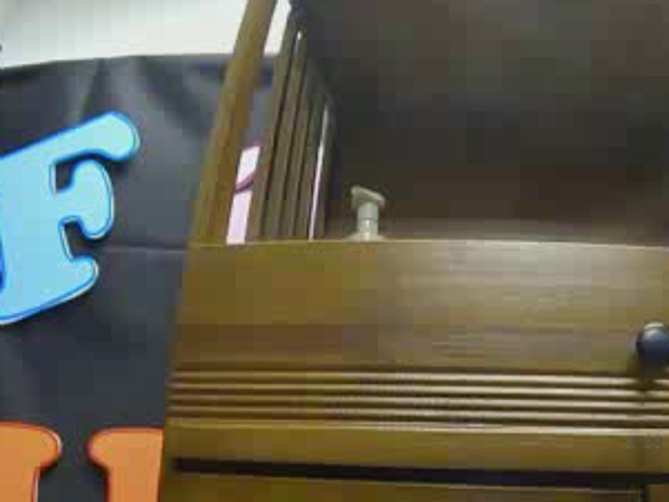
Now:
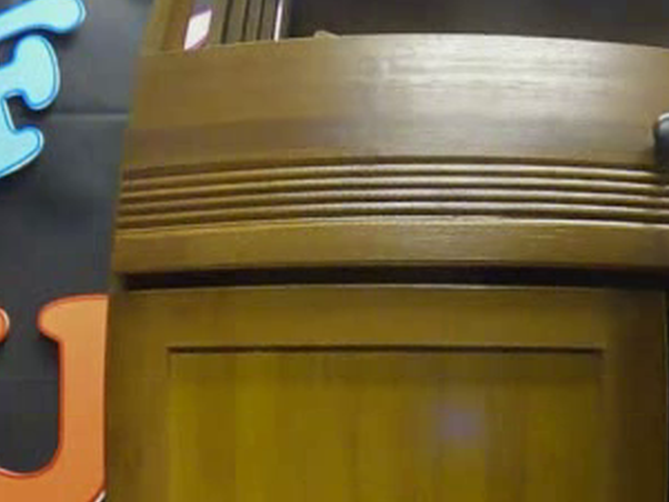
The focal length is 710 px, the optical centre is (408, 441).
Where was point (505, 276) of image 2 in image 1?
[500, 476]
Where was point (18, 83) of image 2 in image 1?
[75, 209]
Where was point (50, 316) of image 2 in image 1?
[100, 444]
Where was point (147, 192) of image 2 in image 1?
[195, 384]
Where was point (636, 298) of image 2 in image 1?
[615, 498]
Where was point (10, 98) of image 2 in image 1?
[67, 224]
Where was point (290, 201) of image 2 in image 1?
[318, 404]
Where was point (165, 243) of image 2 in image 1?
[210, 433]
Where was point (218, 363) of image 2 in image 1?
out of view
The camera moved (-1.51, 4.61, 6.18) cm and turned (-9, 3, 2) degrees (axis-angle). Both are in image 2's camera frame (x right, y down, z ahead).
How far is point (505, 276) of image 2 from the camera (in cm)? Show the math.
Same point in image 1: (500, 476)
Lens distortion: too large to triangulate
Estimated depth ≈ 31.2 cm
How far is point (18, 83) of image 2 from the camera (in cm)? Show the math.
Same point in image 1: (75, 209)
Lens distortion: too large to triangulate
Estimated depth ≈ 67.1 cm
